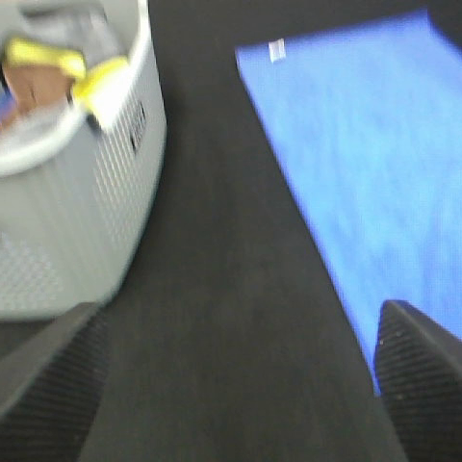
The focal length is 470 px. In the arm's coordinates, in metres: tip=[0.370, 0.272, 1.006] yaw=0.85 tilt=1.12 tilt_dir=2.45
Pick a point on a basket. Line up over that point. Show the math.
Basket: pixel (40, 221)
Spot straight below the gripper: below the image
Offset right in the image ≈ -0.157 m
Offset up in the image ≈ 0.183 m
Image right, in the arm's axes = (cos(yaw), sin(yaw)) = (cos(0.85), sin(0.85)) = (0.660, 0.751)
Image up, in the arm's axes = (-sin(yaw), cos(yaw)) = (-0.751, 0.660)
Move = offset right · image right + offset up · image up = -0.157 · (0.660, 0.751) + 0.183 · (-0.751, 0.660) = (-0.241, 0.003) m
Goal = tip + move = (0.370, 0.272) + (-0.241, 0.003) = (0.129, 0.275) m
Distance to move = √((-0.241)² + 0.003²) = 0.241 m
Lined up already (within 0.02 m)? 0.241 ≥ 0.02, so no
